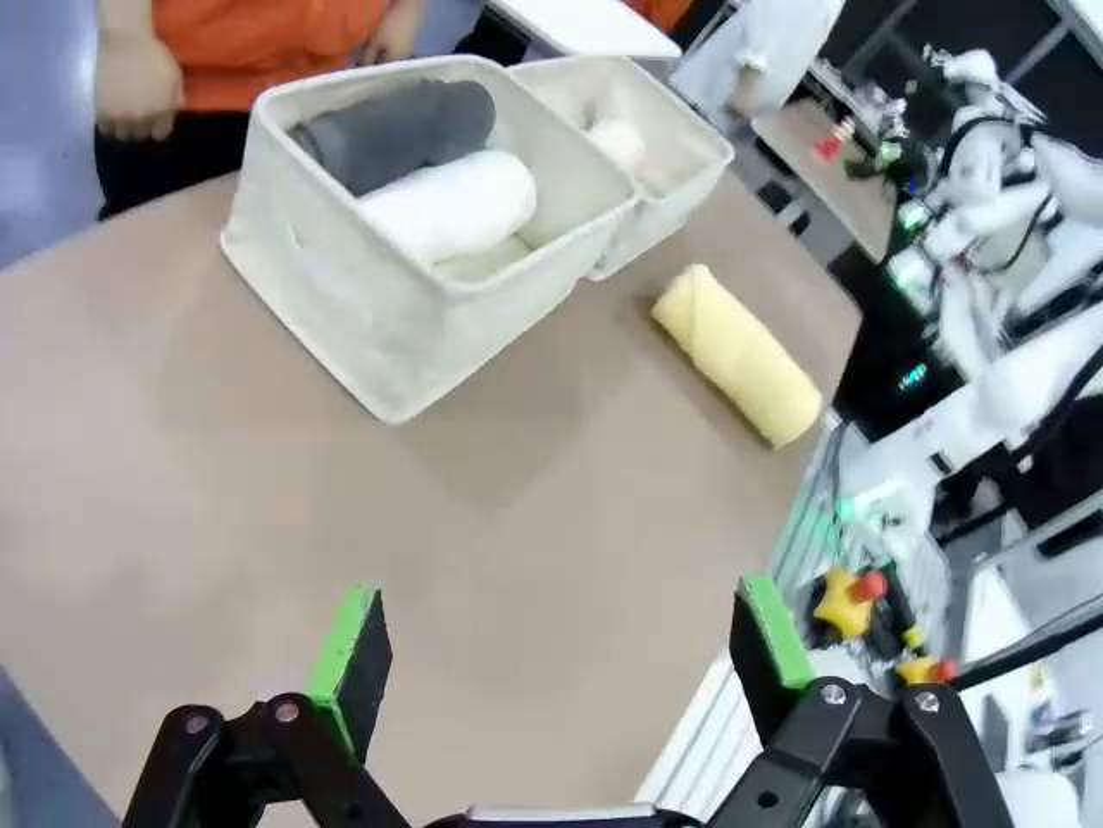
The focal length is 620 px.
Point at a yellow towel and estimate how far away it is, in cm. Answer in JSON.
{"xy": [729, 345], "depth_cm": 63.0}
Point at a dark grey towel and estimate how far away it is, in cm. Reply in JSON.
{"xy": [373, 142], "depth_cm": 42.5}
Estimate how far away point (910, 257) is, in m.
1.836
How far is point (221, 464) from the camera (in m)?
0.361
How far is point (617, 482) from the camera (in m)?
0.527
